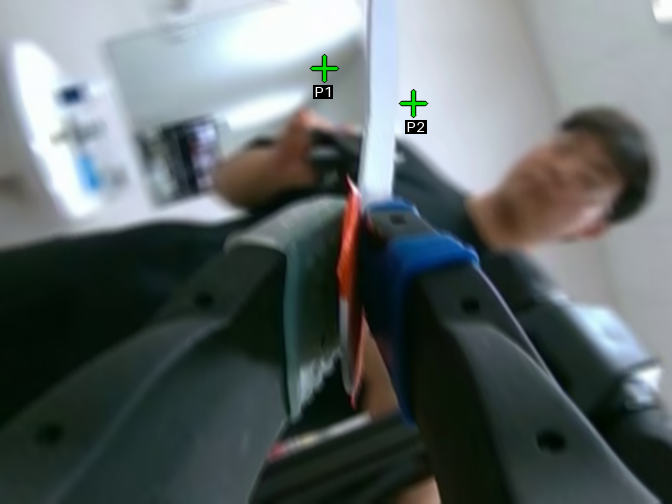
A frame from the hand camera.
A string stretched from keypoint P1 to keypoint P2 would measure 0.56 metres.
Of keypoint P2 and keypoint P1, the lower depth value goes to keypoint P2.
